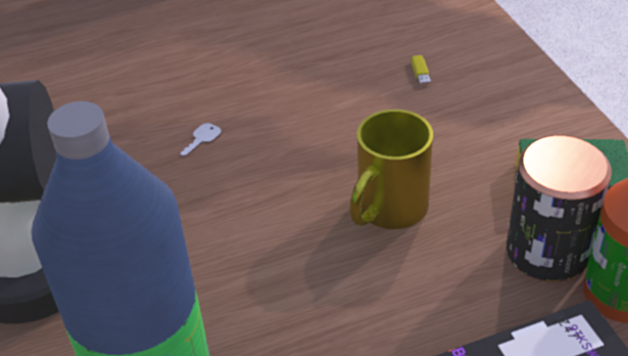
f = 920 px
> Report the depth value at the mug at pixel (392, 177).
Approx. 0.811 m.
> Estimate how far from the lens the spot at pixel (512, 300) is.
Approx. 0.791 m.
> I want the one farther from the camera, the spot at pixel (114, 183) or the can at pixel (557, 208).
The can at pixel (557, 208).
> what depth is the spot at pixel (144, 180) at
Approx. 0.538 m.
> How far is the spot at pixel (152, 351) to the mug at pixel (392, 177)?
Approx. 0.305 m.
